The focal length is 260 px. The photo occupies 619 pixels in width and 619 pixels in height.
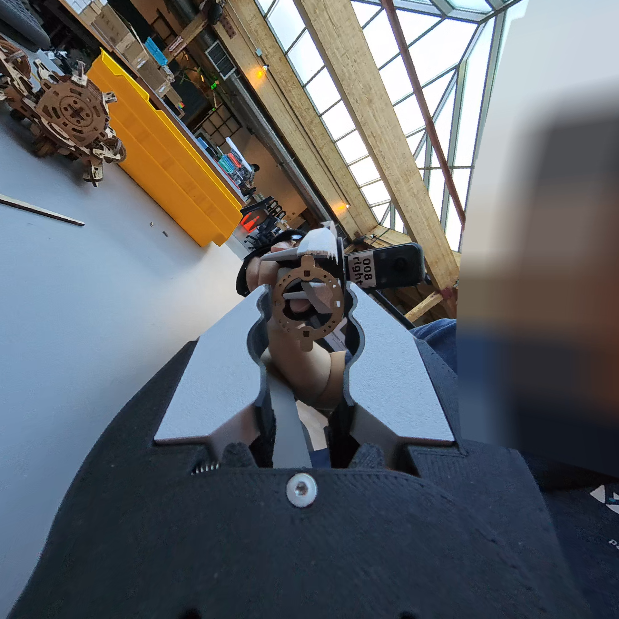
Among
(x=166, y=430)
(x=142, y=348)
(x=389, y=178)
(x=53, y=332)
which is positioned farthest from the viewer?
(x=389, y=178)

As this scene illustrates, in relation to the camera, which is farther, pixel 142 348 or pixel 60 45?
pixel 60 45

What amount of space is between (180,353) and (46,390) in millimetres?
96

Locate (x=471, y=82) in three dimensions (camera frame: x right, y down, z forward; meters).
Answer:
(3.083, -4.328, 4.942)

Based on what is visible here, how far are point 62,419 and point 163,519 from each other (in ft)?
0.397

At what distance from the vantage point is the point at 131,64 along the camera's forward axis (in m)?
3.514

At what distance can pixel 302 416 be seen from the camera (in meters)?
2.320

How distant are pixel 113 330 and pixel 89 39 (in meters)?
4.020

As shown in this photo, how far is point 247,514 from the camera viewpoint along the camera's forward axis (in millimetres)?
47

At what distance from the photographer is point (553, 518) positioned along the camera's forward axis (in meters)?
0.195

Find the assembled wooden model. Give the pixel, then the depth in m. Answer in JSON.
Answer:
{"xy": [67, 113], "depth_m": 0.250}

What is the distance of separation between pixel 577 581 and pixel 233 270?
61.6cm

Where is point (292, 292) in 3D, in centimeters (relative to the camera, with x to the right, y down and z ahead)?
(-1.3, -1.3, 20.0)

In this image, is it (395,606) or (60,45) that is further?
(60,45)

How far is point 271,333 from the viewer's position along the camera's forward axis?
14.65 inches

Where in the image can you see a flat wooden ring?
(278, 303)

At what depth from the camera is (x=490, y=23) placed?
449.2 centimetres

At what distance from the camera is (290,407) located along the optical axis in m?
0.357

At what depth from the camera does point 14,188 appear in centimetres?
19.7
